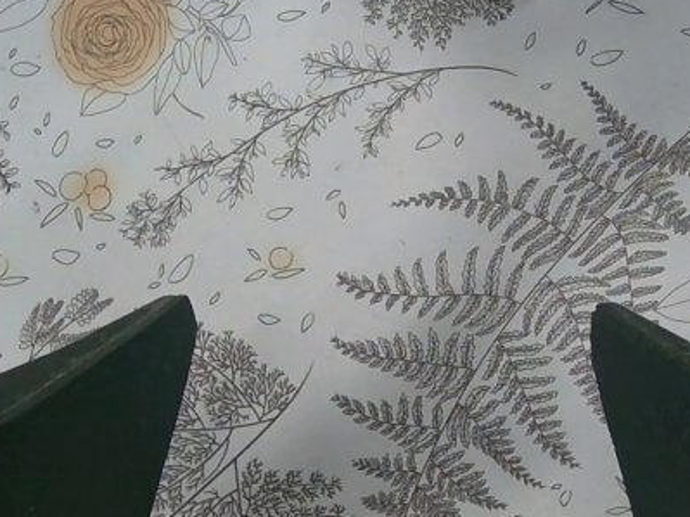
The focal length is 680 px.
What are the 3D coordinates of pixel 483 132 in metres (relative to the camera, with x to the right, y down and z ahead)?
(0.043, -0.039, 0.205)

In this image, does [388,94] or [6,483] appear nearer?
[6,483]

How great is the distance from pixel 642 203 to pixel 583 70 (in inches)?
1.74

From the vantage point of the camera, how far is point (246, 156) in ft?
0.71

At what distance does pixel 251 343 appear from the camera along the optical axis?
21.7cm

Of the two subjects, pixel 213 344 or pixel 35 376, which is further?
pixel 213 344

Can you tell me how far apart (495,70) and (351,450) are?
12.5 centimetres

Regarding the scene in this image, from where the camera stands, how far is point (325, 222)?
0.21m

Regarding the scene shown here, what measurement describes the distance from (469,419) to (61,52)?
0.17 meters

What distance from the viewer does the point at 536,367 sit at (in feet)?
0.67

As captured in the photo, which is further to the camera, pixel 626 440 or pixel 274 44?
pixel 274 44

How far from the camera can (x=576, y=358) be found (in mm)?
202

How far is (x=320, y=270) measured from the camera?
21.3 cm

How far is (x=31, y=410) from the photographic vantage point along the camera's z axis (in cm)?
9.1

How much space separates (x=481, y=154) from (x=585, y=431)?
90mm

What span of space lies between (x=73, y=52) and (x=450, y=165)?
12.8cm

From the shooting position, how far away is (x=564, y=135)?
0.20m

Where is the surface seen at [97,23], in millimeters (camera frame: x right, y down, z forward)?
(-80, -76, 223)

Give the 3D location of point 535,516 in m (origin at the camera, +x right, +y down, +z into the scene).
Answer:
(0.058, 0.078, 0.204)

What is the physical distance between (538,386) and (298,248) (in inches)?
3.35

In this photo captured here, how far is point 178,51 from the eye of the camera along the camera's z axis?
0.718 ft

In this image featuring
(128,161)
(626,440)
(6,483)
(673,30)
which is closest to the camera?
(6,483)

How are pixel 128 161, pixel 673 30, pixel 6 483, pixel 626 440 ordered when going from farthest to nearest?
pixel 128 161
pixel 673 30
pixel 626 440
pixel 6 483
